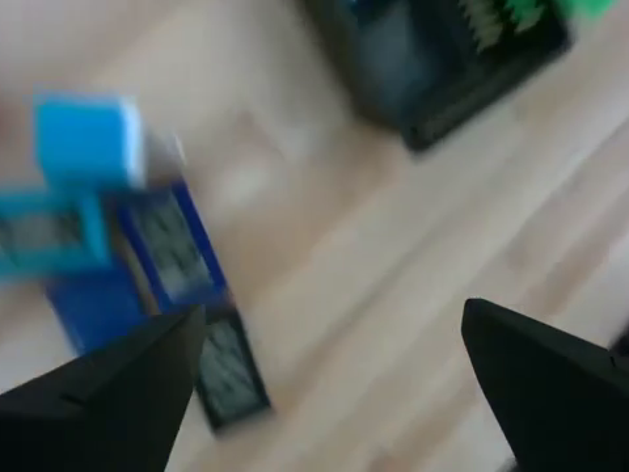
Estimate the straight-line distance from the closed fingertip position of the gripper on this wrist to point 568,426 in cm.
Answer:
5.4

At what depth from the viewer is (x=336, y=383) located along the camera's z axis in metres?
0.257

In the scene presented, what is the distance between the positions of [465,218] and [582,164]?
10.6 cm

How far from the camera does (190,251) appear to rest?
8.02 inches

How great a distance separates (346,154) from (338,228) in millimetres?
42

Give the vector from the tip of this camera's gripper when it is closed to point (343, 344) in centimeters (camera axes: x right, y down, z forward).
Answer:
(1.2, 4.5, 14.6)

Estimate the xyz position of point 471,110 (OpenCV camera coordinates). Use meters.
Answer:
(0.075, -0.060, 0.208)

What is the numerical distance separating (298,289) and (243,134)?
90 mm

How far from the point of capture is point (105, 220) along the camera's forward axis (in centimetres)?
19.3

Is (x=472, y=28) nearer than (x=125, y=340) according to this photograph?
No

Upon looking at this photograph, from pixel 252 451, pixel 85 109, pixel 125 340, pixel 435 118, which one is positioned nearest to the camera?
pixel 125 340

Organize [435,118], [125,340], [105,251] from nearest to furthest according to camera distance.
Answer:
1. [125,340]
2. [105,251]
3. [435,118]

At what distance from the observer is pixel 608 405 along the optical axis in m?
0.065

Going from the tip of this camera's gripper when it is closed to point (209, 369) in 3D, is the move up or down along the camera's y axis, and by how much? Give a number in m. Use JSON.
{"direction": "down", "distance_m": 0.048}

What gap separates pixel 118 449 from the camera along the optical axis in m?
0.064

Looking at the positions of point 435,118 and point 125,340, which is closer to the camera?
point 125,340

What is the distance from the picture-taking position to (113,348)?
74 millimetres

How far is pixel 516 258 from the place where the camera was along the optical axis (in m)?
0.295

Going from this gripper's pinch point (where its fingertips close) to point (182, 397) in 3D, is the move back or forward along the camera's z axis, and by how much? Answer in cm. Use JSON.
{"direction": "back", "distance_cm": 2.0}

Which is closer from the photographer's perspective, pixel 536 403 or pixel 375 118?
pixel 536 403

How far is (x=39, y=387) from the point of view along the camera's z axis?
0.198ft

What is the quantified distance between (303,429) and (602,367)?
0.699ft

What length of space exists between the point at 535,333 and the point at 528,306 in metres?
0.248

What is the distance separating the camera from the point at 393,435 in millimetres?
277

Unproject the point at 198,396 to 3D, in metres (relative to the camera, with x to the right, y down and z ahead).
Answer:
(-0.060, 0.082, 0.214)

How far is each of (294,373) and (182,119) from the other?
0.499ft

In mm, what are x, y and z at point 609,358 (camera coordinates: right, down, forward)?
(51, 21, 74)
